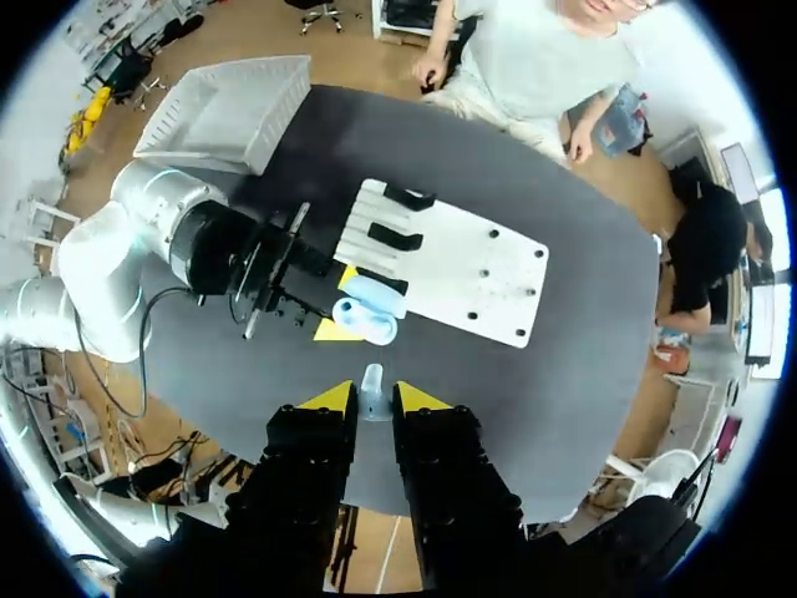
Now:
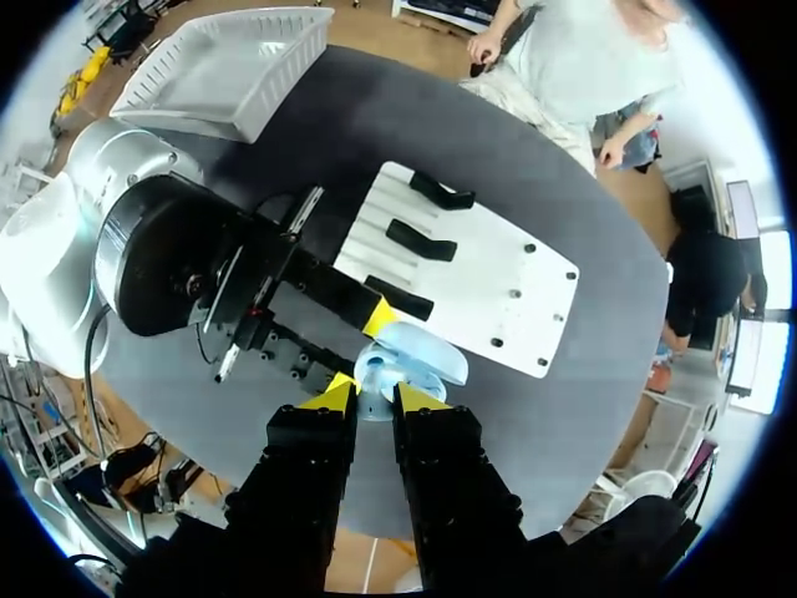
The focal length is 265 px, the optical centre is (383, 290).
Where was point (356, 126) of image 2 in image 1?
[341, 152]
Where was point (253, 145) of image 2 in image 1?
[261, 176]
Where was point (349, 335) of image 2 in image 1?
hidden
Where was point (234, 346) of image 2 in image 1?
[256, 309]
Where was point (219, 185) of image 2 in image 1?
[240, 208]
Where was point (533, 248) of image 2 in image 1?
[497, 233]
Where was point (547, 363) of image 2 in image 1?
[526, 333]
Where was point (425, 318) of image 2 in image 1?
[402, 294]
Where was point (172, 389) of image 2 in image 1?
[203, 378]
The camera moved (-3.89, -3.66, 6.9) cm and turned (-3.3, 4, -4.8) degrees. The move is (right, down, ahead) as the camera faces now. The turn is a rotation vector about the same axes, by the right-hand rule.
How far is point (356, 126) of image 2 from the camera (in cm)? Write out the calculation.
In image 1: (341, 152)
Lens distortion: too large to triangulate
Depth by eye ≈ 27.9 cm
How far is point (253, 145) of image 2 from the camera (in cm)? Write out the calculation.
In image 1: (261, 176)
Lens distortion: too large to triangulate
Depth by eye ≈ 26.8 cm
